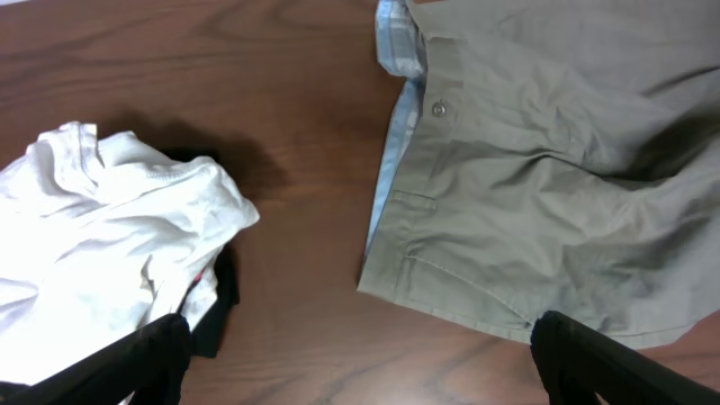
[request] Compare the spot at <367, 60> with the spot at <223, 285>: which one is closer to the camera?
[reply] The spot at <223, 285>
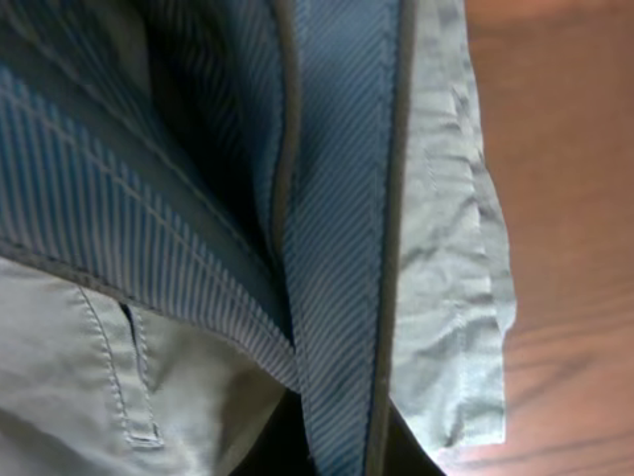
[request] Compare the spot at <567, 234> with the spot at <469, 29>: which one is closer to the camera?
[reply] The spot at <469, 29>
